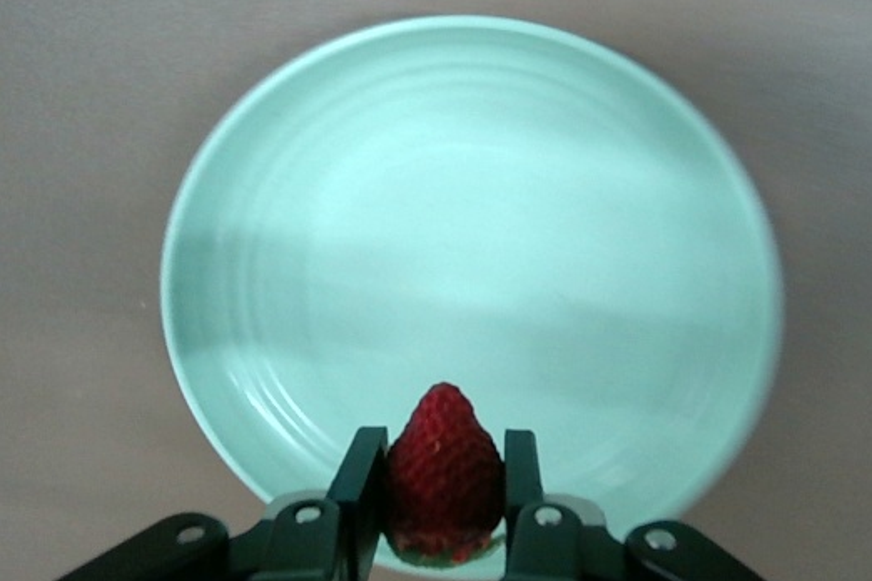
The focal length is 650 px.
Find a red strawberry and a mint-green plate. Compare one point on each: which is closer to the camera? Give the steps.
Red strawberry: at (443, 463), depth ≈ 14.2 cm
Mint-green plate: at (476, 204), depth ≈ 21.7 cm
Depths: 14.2 < 21.7
Answer: red strawberry
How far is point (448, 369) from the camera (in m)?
0.236
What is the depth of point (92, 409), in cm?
25.4
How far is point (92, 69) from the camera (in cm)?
21.1
